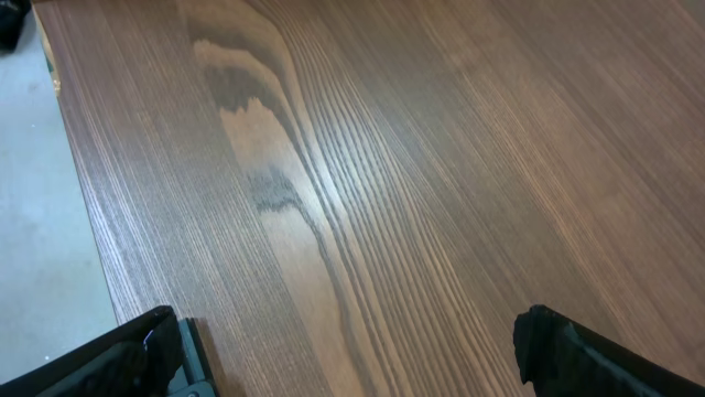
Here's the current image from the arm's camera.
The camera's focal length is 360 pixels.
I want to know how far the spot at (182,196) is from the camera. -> 34.7 centimeters
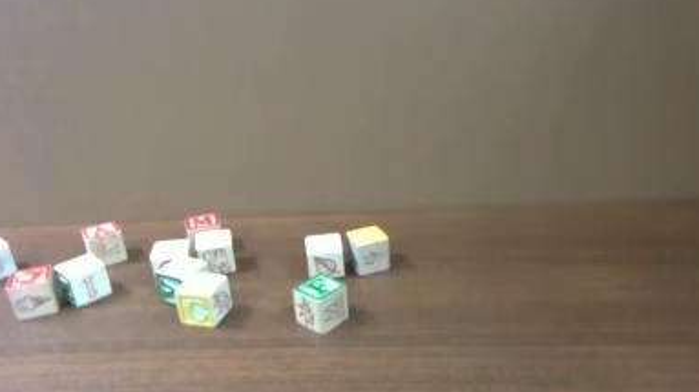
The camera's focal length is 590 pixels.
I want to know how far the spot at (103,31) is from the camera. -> 58.3 centimeters
